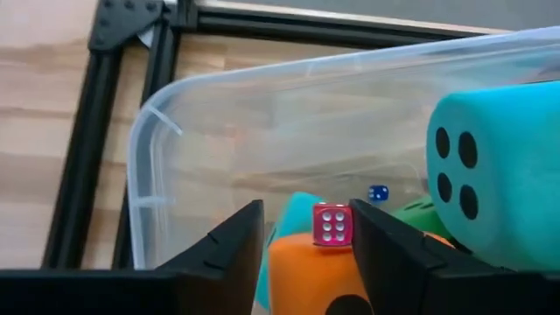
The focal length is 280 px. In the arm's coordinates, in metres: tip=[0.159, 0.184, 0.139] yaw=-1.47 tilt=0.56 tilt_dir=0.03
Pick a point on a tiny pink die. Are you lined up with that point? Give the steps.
Tiny pink die: at (332, 225)
Spot straight below the gripper: (308, 209)
Gap right in the image: about 0.007 m
Gap up in the image: about -0.006 m
Image right, in the arm's axes = (cos(yaw), sin(yaw)) = (cos(-1.47), sin(-1.47)) = (0.101, -0.995)
Image up, in the arm's axes = (-sin(yaw), cos(yaw)) = (0.995, 0.101)
Move = gap right * image right + gap up * image up = 0.007 * (0.101, -0.995) + (-0.006) * (0.995, 0.101) = (-0.005, -0.008) m
Goal = tip + move = (0.159, 0.184) + (-0.005, -0.008) = (0.154, 0.176) m
Length of the move = sqrt((-0.005)^2 + (-0.008)^2) = 0.009 m
Lined up (within 0.02 m)? 0.009 < 0.02, so yes
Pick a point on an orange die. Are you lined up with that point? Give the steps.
Orange die: at (316, 280)
Spot straight below the gripper: (308, 209)
Gap right in the image: about 0.002 m
Gap up in the image: about -0.024 m
Image right, in the arm's axes = (cos(yaw), sin(yaw)) = (cos(-1.47), sin(-1.47)) = (0.101, -0.995)
Image up, in the arm's axes = (-sin(yaw), cos(yaw)) = (0.995, 0.101)
Move = gap right * image right + gap up * image up = 0.002 * (0.101, -0.995) + (-0.024) * (0.995, 0.101) = (-0.024, -0.004) m
Goal = tip + move = (0.159, 0.184) + (-0.024, -0.004) = (0.135, 0.180) m
Length of the move = sqrt((-0.024)^2 + (-0.004)^2) = 0.024 m
Lined up (within 0.02 m)? 0.024 >= 0.02, so no
